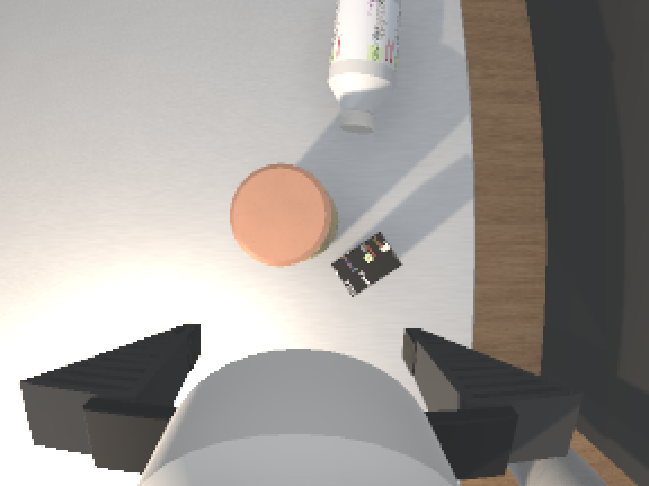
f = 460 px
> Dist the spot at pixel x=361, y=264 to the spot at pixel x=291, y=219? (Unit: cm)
roughly 7.1 cm
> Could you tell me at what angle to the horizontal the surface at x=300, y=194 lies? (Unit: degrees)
roughly 0 degrees
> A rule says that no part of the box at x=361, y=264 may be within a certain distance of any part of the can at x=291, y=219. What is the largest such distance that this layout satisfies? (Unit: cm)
roughly 1.3 cm
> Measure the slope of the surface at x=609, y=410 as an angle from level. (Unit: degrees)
roughly 90 degrees
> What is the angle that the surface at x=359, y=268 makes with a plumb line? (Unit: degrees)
roughly 90 degrees
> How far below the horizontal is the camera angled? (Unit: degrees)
roughly 85 degrees
